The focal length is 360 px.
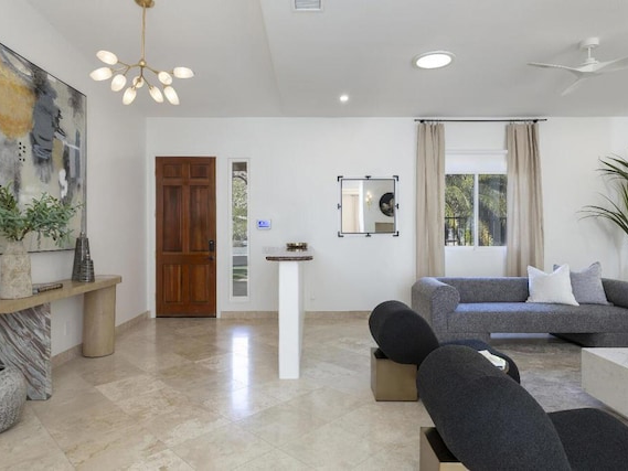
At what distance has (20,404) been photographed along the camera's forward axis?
2.37 m

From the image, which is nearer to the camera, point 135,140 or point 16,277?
point 16,277

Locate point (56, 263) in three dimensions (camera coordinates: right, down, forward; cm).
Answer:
(-246, 26, 350)

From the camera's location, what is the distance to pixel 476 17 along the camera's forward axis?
2851 mm

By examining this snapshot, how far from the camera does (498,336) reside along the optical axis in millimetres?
4516

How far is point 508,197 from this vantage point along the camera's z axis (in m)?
5.37

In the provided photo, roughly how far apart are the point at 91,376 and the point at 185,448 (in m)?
1.63

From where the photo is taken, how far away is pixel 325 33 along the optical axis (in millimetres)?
3054

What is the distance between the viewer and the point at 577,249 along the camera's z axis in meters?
5.47

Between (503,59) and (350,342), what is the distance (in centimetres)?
339

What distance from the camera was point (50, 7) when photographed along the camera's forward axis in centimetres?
307

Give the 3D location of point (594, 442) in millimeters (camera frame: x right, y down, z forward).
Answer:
(1152, 852, 1497)

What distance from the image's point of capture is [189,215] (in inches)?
218

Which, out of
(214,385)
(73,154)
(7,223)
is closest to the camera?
(7,223)

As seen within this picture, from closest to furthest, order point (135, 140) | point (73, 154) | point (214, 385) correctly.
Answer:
point (214, 385)
point (73, 154)
point (135, 140)

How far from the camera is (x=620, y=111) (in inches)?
206

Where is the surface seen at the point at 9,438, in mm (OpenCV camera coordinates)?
(-1886, 1257, 2263)

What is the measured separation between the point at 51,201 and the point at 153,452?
233cm

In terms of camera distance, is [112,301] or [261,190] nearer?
[112,301]

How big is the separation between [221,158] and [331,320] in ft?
9.70

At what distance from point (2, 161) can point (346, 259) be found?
4.07 metres

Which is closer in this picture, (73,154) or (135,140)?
(73,154)

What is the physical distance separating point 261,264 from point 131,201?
2.00 metres
